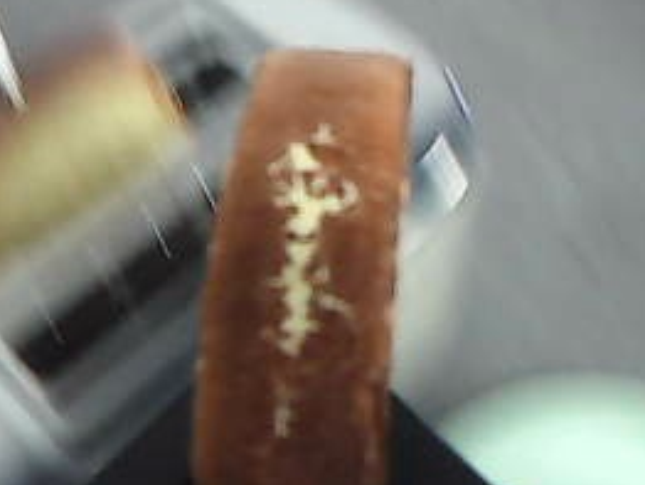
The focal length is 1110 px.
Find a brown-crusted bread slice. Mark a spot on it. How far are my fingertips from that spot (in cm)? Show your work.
Where the fingertips would meet: pixel (283, 389), depth: about 13.3 cm
Brown-crusted bread slice: pixel (301, 279), depth: about 8.9 cm
Forward = object depth - fingertip depth = 8.9 - 13.3 = -4.4 cm
Right of the fingertips: about 0.1 cm
Down from the fingertips: about -1.8 cm
Straight-line distance = sqrt(forward^2 + right^2 + down^2) = sqrt((-4.4)^2 + 0.1^2 + (-1.8)^2) = 4.8 cm
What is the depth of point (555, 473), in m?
0.50
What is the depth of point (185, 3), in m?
0.45
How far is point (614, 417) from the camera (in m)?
0.52
